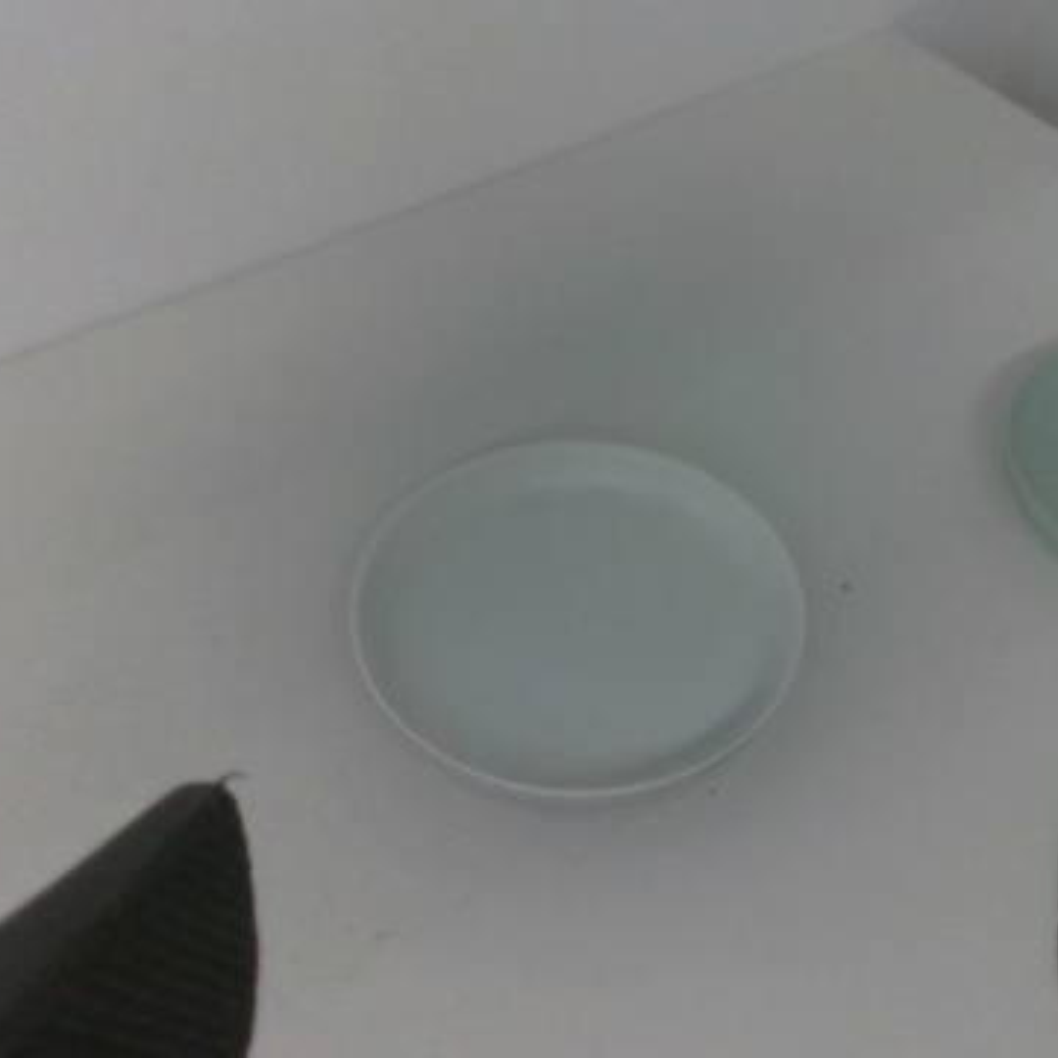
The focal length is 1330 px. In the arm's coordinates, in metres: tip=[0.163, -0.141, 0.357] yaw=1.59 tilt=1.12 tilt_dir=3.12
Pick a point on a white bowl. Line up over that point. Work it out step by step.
White bowl: at (580, 615)
Going straight down, the gripper lands: below the image
Offset right in the image ≈ 0.006 m
Offset up in the image ≈ 0.298 m
Image right, in the arm's axes = (cos(yaw), sin(yaw)) = (cos(1.59), sin(1.59)) = (-0.019, 1.000)
Image up, in the arm's axes = (-sin(yaw), cos(yaw)) = (-1.000, -0.019)
Move = offset right * image right + offset up * image up = 0.006 * (-0.019, 1.000) + 0.298 * (-1.000, -0.019) = (-0.298, 0.000) m
Goal = tip + move = (0.163, -0.141) + (-0.298, 0.000) = (-0.135, -0.141) m
Length of the move = sqrt((-0.298)^2 + 0.000^2) = 0.298 m
Lined up before the move (within 0.02 m)? 0.298 >= 0.02, so no
